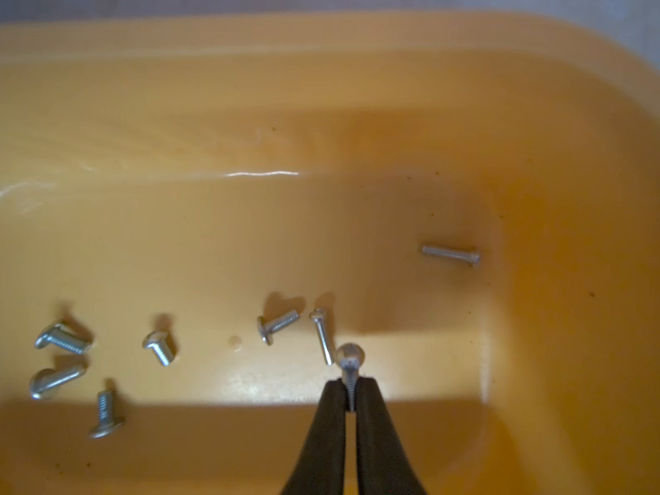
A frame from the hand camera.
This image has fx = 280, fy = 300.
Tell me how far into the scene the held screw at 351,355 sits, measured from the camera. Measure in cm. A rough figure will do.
approximately 12 cm

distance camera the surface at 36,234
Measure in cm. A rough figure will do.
approximately 12 cm

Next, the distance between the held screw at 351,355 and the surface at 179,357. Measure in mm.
approximately 74 mm

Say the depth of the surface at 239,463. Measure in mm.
approximately 130 mm

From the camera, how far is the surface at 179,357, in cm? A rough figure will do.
approximately 12 cm

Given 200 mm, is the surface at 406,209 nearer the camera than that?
yes

